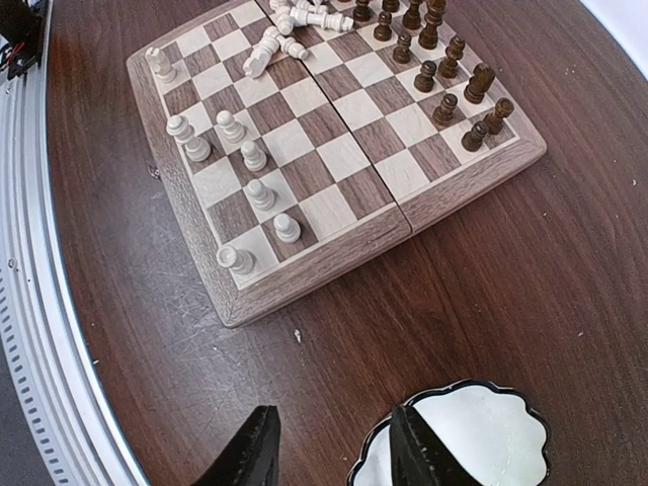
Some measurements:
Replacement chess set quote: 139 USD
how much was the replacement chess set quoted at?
The replacement chess set was quoted at 139 USD.

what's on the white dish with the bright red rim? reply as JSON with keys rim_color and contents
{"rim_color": "black, not red", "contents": "nothing visible, looks empty"}

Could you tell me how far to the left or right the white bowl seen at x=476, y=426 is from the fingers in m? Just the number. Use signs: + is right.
0.096

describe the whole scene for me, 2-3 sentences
A wooden chessboard sits on a dark wood-look table, with light pieces on the left side, dark pieces on the right, and a few light pieces lying on their sides near the top. A white scalloped dish with a dark rim is at the bottom right, partly cut off by the frame. Two black gripper fingers come in from the bottom edge, and a silvery metal strip runs down the left.

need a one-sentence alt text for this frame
A wrist camera looks down at a wooden chessboard with light and dark pieces and a scalloped dish on a dark brown table.

